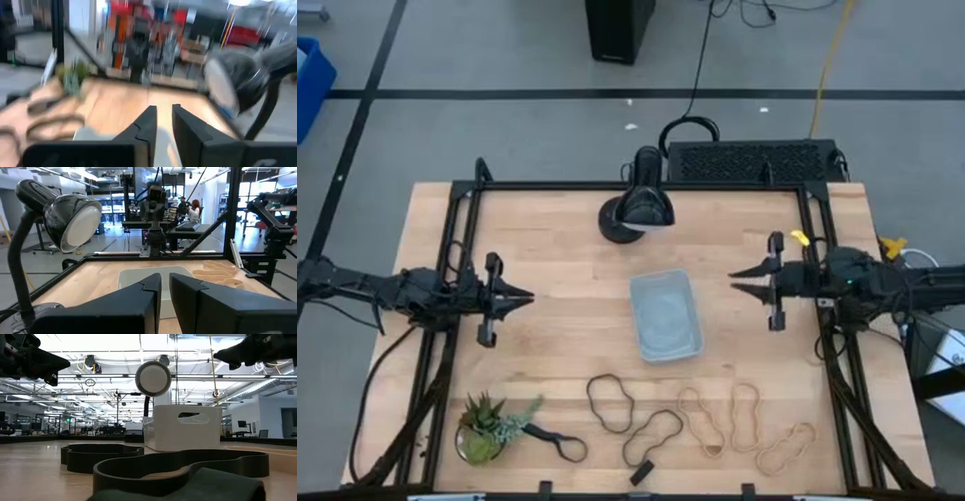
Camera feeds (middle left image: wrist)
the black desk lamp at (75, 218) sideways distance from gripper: Left by 14.9 centimetres.
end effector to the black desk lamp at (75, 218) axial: 18.3 centimetres.
